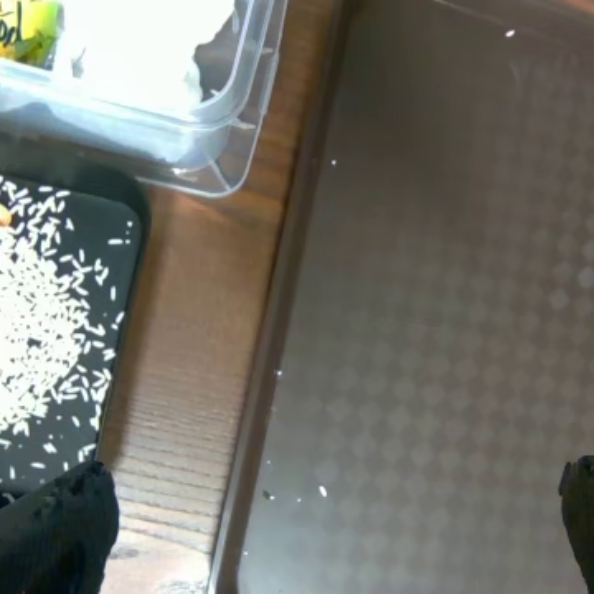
<question>How far would my fingertips travel in a straight line to get to the dark brown serving tray at (466, 363)? No need to be exact.</question>
<answer>approximately 24 cm</answer>
